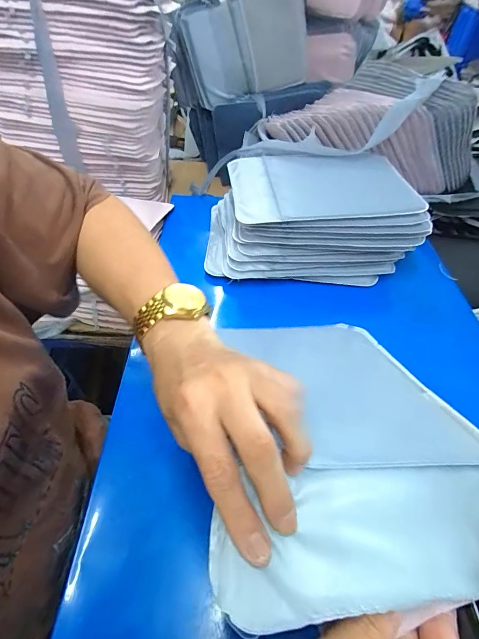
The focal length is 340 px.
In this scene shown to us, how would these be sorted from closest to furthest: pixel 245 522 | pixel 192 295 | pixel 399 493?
pixel 245 522
pixel 399 493
pixel 192 295

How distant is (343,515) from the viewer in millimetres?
209

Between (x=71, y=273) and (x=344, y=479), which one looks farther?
(x=71, y=273)

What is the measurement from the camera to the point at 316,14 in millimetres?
1007

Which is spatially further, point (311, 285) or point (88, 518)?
point (311, 285)

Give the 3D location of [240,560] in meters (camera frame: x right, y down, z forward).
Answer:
(0.001, 0.125, 0.186)

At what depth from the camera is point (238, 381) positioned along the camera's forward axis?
0.21m

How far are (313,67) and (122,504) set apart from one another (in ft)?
4.11

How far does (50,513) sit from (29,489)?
0.140 feet

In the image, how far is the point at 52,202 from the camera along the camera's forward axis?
0.976 ft

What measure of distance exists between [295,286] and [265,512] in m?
0.46

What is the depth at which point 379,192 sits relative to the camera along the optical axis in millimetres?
546

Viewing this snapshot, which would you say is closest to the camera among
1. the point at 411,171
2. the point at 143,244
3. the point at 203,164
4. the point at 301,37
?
the point at 143,244

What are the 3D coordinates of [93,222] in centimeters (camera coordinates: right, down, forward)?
(-14.1, -9.5, 33.2)

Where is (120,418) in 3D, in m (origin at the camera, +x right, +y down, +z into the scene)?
(-0.143, 0.117, 0.423)

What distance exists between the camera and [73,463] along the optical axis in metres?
0.38

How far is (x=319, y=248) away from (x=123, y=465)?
1.397ft

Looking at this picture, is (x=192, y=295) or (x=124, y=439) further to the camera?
(x=124, y=439)

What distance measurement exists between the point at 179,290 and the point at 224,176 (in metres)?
0.85

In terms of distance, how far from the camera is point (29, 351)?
1.004 ft

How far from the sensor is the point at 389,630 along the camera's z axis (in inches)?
7.07

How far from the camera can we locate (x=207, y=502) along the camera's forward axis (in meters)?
0.37

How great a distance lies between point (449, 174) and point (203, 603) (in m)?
0.85
